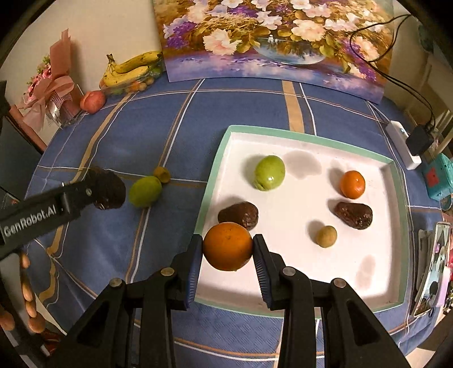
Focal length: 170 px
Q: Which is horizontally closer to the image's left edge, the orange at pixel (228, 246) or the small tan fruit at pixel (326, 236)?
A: the orange
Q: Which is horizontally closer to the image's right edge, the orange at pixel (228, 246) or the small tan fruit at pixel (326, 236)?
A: the small tan fruit
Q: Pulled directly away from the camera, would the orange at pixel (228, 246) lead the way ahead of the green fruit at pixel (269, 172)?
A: no
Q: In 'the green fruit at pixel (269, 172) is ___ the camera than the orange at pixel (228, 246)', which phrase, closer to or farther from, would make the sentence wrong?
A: closer to
